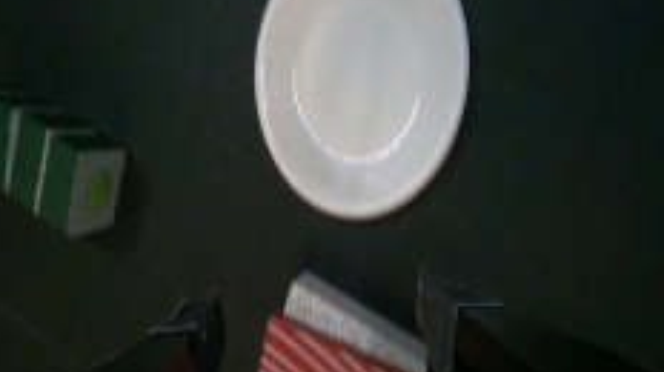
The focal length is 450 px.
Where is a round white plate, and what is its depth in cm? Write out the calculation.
Location: (364, 67)
Endpoints: (256, 68), (467, 68)
Span in pixels = 467 - 256 = 211 px
Real span: about 9.4 cm
Depth = focal length * real span / span in pixels = 450 * 9.4 / 211 = 20.0 cm
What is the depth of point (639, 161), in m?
0.17
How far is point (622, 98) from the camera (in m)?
0.17
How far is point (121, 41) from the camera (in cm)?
24.3
